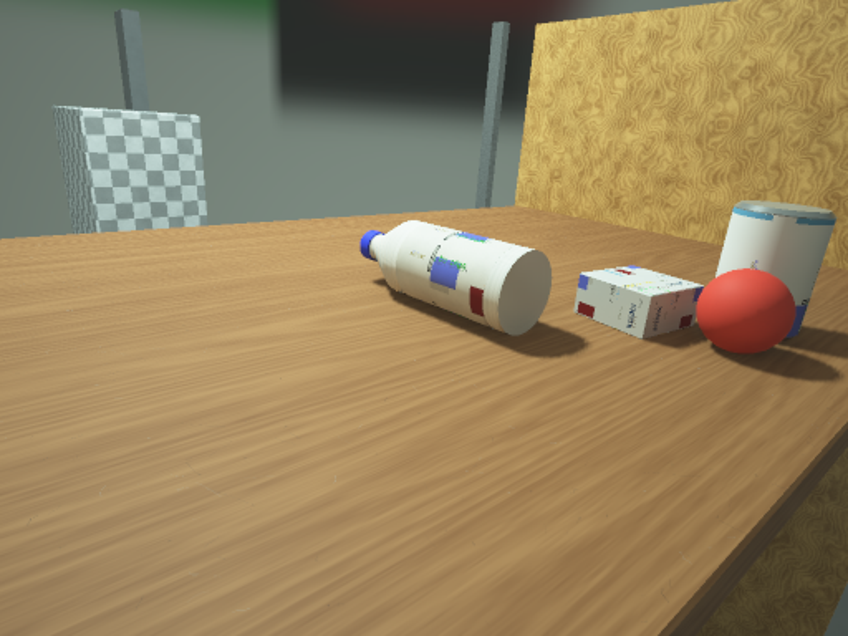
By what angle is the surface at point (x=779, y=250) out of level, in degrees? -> 90
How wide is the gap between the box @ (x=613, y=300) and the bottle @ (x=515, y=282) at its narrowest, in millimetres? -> 52
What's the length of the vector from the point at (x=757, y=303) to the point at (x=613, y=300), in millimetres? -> 106
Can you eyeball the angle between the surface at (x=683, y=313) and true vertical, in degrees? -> 0
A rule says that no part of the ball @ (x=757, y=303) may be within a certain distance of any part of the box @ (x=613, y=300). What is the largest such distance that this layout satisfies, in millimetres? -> 14
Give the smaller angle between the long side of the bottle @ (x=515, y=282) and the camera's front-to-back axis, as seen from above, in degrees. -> 45
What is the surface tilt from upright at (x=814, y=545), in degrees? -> 0
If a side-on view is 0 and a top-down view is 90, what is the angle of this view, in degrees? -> 20
